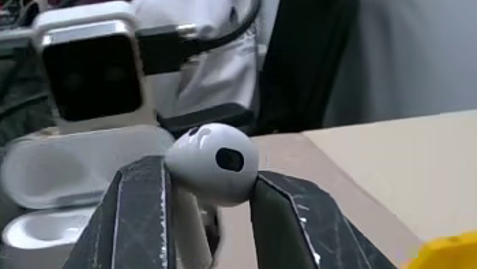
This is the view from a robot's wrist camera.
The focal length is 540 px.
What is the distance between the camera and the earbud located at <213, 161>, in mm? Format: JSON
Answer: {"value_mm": 96}
